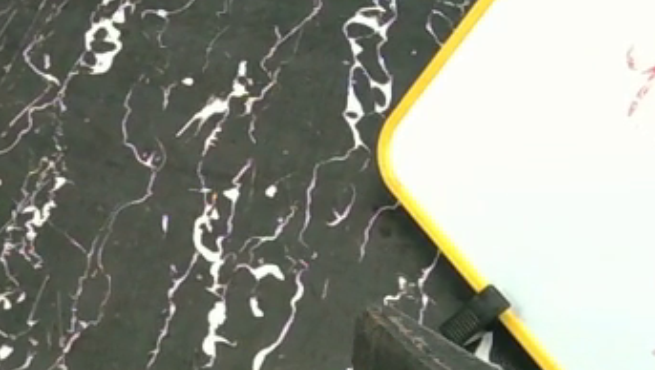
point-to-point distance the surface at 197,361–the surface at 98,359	50 millimeters
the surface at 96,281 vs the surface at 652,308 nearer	the surface at 652,308
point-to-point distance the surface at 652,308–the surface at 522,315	54 millimeters
